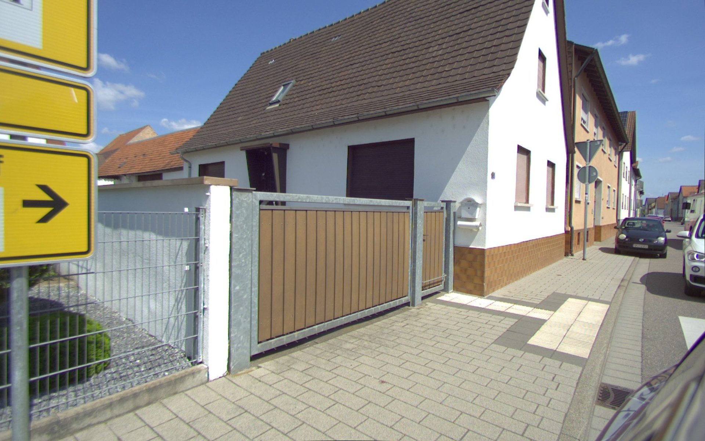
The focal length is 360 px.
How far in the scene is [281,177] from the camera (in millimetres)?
9762

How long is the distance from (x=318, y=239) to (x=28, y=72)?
271cm

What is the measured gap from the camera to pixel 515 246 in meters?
7.58

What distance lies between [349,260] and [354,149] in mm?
4584

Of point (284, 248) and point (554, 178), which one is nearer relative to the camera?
point (284, 248)

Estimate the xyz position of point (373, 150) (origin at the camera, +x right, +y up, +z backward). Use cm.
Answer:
(57, 143, -823)

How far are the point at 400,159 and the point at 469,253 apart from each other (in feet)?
7.73

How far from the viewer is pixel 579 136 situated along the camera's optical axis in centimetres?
1373

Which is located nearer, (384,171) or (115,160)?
(384,171)

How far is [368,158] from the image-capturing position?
8.30 metres

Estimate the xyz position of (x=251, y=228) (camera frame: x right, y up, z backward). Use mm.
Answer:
(-881, -111, -3345)

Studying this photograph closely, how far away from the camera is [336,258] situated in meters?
4.32

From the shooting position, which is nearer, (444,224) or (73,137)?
(73,137)

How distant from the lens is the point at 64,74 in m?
2.36

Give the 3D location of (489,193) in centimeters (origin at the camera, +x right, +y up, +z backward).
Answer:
(250, 38, -644)

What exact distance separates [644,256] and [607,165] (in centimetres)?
969

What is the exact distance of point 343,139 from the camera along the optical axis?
338 inches

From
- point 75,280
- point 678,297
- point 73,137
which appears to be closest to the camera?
point 73,137

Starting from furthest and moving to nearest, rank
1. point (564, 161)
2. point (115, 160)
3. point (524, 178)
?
1. point (115, 160)
2. point (564, 161)
3. point (524, 178)

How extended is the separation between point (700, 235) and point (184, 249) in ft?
31.4

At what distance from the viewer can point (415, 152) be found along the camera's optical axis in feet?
24.0

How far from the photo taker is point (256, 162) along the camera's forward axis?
34.4 ft

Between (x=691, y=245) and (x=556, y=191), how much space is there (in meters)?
3.88
